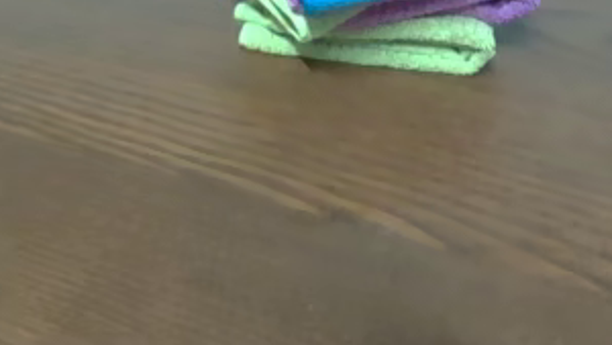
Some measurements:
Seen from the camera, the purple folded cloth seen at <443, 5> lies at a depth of 407 mm.
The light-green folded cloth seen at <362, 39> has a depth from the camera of 421 mm.
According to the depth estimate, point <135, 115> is 378 mm from the camera.
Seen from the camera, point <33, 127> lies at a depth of 365 mm.
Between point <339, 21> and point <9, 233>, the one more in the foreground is point <9, 233>.
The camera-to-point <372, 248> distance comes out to 312 mm.
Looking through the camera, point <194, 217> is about 320 mm away.
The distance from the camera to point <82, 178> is 335 mm.
